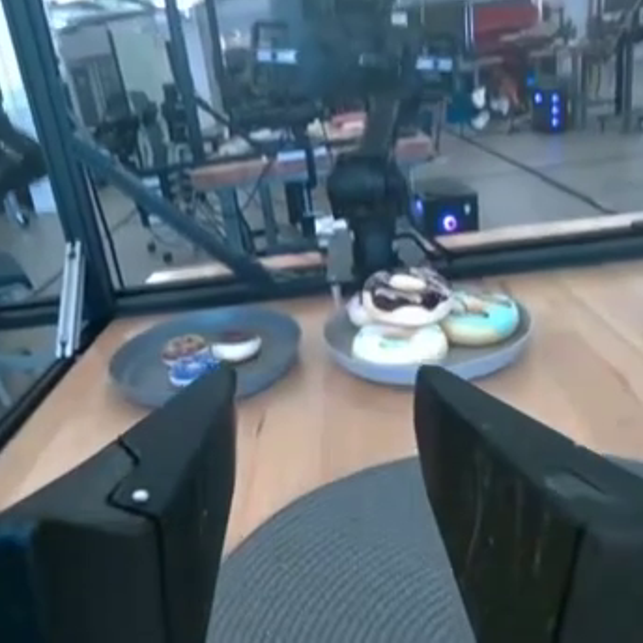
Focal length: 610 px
Could you tell me the width of the chocolate-iced donut at [408, 294]?
=> 80 millimetres
Report the depth value at the chocolate-iced donut at [408, 294].
=> 541 millimetres
which is nearer, the plate at [137, 365] or the cream donut at [382, 344]
=> The cream donut
